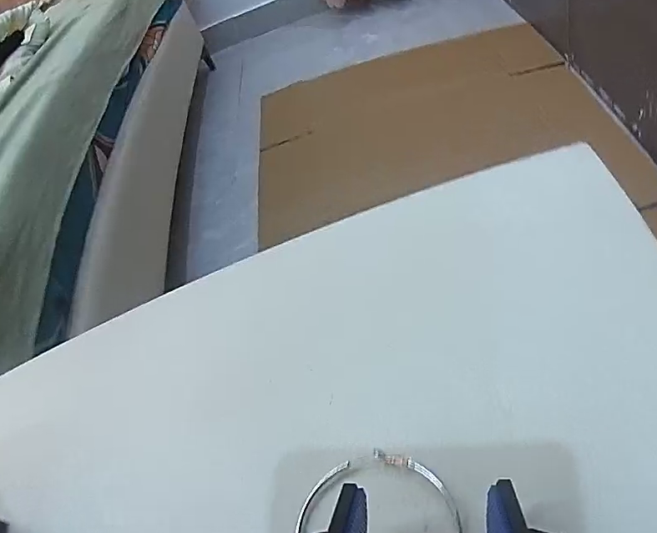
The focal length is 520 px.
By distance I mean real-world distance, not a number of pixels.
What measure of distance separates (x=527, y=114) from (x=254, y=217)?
0.55 m

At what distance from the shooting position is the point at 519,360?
0.15m

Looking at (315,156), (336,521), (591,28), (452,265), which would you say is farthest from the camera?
(315,156)

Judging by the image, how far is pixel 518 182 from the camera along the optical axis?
0.634ft

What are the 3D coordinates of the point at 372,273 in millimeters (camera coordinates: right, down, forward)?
(16, 3, 192)

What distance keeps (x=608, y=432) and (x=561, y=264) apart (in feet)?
0.20

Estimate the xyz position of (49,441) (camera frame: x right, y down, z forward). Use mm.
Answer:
(-135, 73, 207)

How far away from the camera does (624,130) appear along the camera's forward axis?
0.80 metres

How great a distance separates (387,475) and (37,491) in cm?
16.6

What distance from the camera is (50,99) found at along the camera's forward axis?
0.61m

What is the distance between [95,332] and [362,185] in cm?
72.6

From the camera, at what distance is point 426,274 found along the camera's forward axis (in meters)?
0.18

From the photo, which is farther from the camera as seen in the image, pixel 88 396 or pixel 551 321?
pixel 88 396

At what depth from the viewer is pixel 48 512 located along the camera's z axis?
0.18m

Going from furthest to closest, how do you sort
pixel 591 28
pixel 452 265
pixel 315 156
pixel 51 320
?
pixel 315 156, pixel 591 28, pixel 51 320, pixel 452 265

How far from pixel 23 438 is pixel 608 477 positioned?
0.834 feet

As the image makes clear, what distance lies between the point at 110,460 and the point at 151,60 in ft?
3.36

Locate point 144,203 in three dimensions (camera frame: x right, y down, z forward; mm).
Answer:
(-302, -111, 800)

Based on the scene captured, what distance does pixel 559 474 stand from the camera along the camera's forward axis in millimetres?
124

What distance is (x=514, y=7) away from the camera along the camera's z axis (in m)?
1.19

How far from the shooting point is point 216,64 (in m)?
1.53

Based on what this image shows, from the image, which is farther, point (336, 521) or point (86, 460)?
point (86, 460)

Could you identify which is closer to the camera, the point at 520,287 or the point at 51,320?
the point at 520,287
